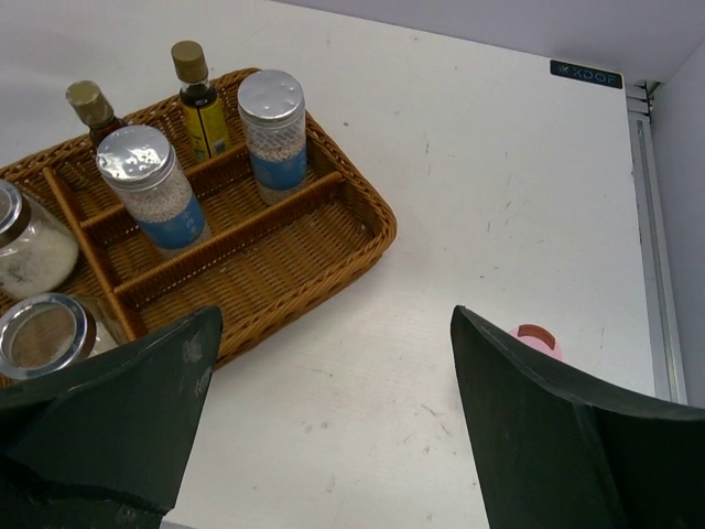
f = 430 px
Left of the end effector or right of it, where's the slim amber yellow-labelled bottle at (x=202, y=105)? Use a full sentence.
With the gripper as reference, the slim amber yellow-labelled bottle at (x=202, y=105) sits to the left.

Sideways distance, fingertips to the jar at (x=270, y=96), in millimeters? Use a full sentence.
For the fingers to line up with the jar at (x=270, y=96), the hand should shift 67 mm to the left.

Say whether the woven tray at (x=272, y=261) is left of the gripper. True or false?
true

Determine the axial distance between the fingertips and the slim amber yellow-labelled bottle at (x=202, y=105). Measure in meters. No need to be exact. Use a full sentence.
Along the gripper's pointing direction, the slim amber yellow-labelled bottle at (x=202, y=105) lies ahead of the fingertips by 0.31 m.

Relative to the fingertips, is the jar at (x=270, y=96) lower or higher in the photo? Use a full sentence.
The jar at (x=270, y=96) is higher in the photo.

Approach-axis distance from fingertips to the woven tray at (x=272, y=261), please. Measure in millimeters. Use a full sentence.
In the pointing direction, the distance still to close between the jaws and the woven tray at (x=272, y=261) is 223 mm.

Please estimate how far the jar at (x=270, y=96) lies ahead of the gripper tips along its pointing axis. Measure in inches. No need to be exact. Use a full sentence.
Along the gripper's pointing direction, the jar at (x=270, y=96) lies ahead of the fingertips by 11 in.

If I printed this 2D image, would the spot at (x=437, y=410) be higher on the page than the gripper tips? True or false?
False.

